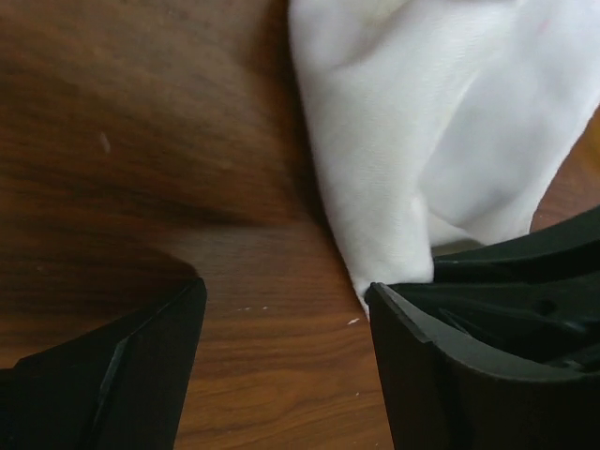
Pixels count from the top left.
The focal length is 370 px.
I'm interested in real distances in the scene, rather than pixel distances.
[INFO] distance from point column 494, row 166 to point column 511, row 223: 5.3 cm
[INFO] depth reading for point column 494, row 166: 22.7 cm
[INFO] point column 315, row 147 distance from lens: 14.4 cm
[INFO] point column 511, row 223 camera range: 25.5 cm
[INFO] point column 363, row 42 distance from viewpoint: 13.3 cm
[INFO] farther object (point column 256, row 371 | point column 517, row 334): point column 256, row 371
